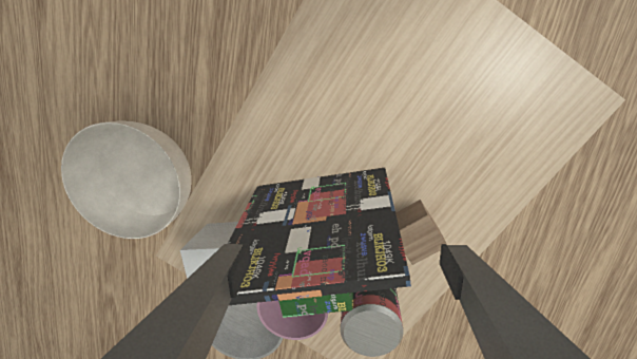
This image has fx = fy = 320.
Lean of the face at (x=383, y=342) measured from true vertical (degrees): 90 deg
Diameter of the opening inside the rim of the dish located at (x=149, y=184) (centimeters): 14.5cm
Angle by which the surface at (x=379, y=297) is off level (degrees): 90 deg
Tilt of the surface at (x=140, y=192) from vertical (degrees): 90 deg
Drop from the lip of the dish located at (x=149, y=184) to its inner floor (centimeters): 4.5cm
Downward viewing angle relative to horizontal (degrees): 70 deg
